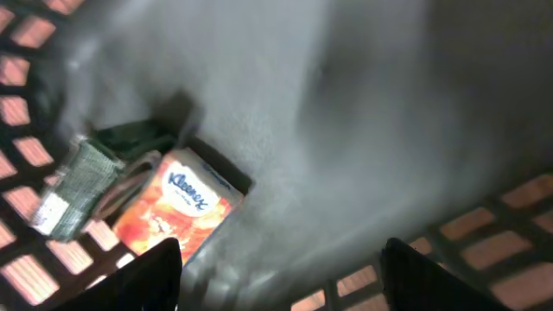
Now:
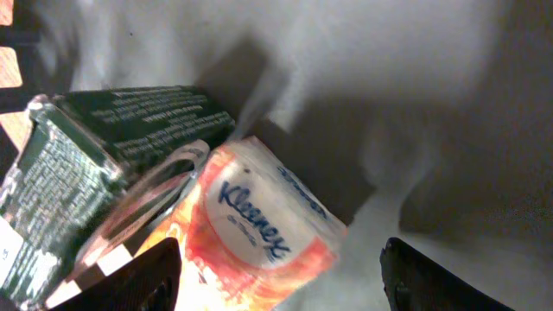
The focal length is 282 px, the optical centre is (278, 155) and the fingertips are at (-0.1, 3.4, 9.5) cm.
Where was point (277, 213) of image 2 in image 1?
[201, 186]
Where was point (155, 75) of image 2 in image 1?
[122, 113]
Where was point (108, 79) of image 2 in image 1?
[89, 115]
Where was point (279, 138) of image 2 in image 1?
[202, 147]
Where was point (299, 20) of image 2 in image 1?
[209, 82]
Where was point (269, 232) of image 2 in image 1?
[197, 197]
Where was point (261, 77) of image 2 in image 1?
[189, 113]
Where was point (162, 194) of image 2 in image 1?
[132, 186]
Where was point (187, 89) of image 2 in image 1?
[146, 122]
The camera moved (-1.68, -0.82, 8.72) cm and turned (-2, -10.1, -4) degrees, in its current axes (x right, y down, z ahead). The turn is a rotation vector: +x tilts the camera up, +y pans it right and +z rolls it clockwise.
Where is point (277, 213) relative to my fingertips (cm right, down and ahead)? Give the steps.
Same point in image 1: (201, 186)
Lens distortion: small
Without the rotation = (201, 186) rotated by (2, 10.1, 4) degrees = (251, 172)
Disparity in y = 172 − 213 = -41 px
Pixels from centre = 172 − 155 = 17 px
Depth = (focal length × move down − pixels from centre × move ahead) ÷ disparity = (282 × (-0.82) − 17 × 8.72) ÷ (-41) = (-231.24 − 148.24) ÷ (-41) = -379.48 ÷ (-41) = 9.3 cm
Right of the camera = (x − centre x) × depth ÷ focal length = (277 − 278) × 9.3 ÷ 282 = 0.0 cm
Down from the camera = (y − centre y) × depth ÷ focal length = (213 − 155) × 9.3 ÷ 282 = 1.9 cm
Offset = (right, down, depth) − fingertips = (0.0, 1.9, 9.3) − (-0.1, 3.4, 9.5) = (0.1, -1.5, -0.2) cm
If I closed now, would that point be between the fingertips? maybe
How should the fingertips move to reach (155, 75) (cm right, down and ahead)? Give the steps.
Same point in image 1: (122, 113)
Lens distortion: small
Without the rotation = (122, 113) rotated by (2, 10.1, 4) degrees = (184, 98)
Disparity in x = 184 − 155 = 29 px
Pixels from centre = 184 − 278 = -94 px
Depth = (focal length × move right − pixels from centre × move ahead) ÷ disparity = (282 × (-1.68) − (-94) × 8.72) ÷ 29 = (-473.76 − (-819.68)) ÷ 29 = 345.92 ÷ 29 = 11.9 cm
Right of the camera = (x − centre x) × depth ÷ focal length = (155 − 278) × 11.9 ÷ 282 = -5.2 cm
Down from the camera = (y − centre y) × depth ÷ focal length = (75 − 155) × 11.9 ÷ 282 = -3.4 cm
Offset = (right, down, depth) − fingertips = (-5.2, -3.4, 11.9) − (-0.1, 3.4, 9.5) = (-5.1, -6.8, 2.4) cm
If I closed now, would that point be between the fingertips? no
